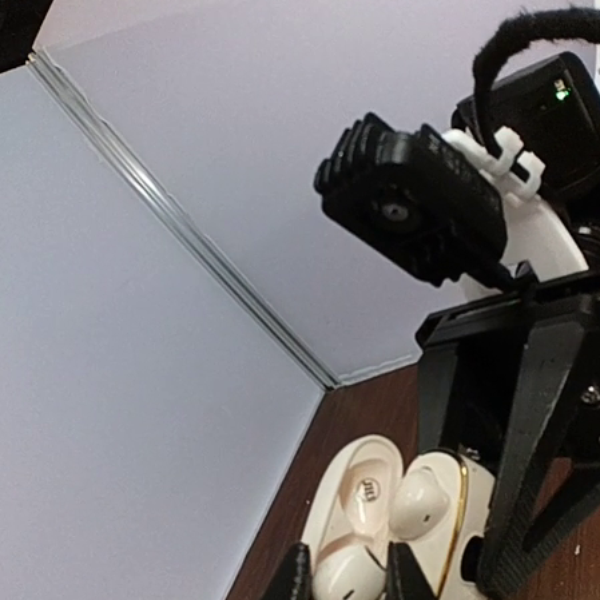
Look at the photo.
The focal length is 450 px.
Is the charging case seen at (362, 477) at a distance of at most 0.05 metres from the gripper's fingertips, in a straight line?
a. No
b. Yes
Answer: b. Yes
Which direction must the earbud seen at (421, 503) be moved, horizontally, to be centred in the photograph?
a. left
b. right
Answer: a. left
